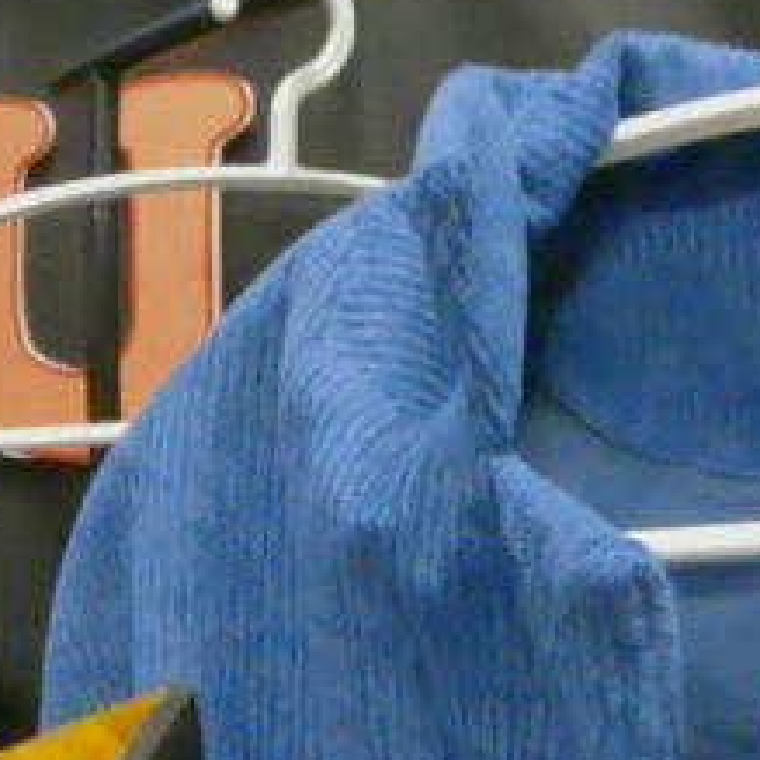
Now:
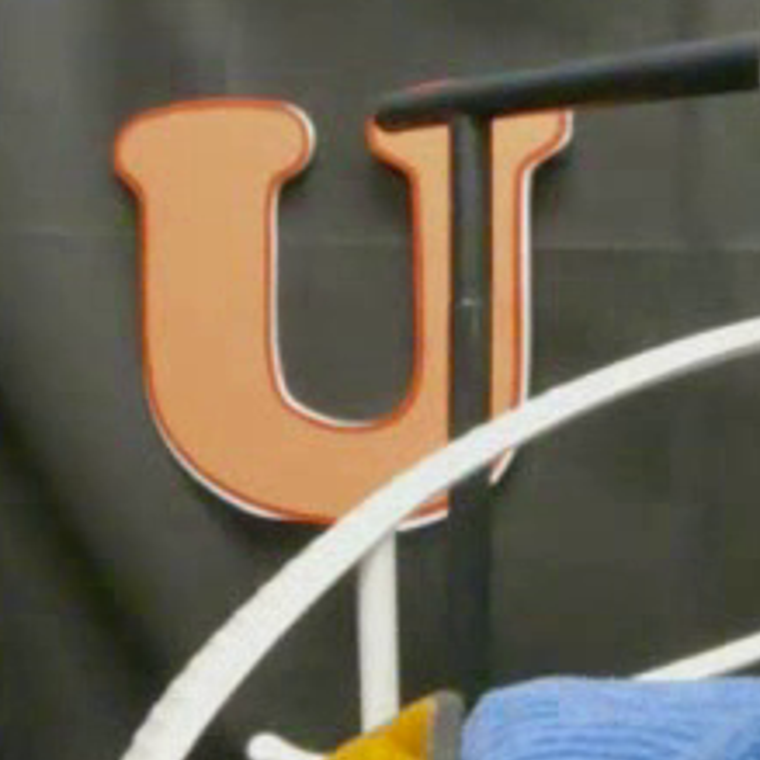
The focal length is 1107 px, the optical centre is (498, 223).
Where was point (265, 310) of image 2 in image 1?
[13, 276]
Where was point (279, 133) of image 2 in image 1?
[26, 125]
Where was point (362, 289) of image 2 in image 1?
[89, 255]
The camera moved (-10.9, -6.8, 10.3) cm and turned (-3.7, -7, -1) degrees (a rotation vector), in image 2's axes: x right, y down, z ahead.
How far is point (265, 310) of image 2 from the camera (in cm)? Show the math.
Match in image 1: (13, 276)
Lens distortion: too large to triangulate
Depth ≈ 63.0 cm
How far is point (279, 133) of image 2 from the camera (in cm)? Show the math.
Match in image 1: (26, 125)
Lens distortion: too large to triangulate
Depth ≈ 62.7 cm
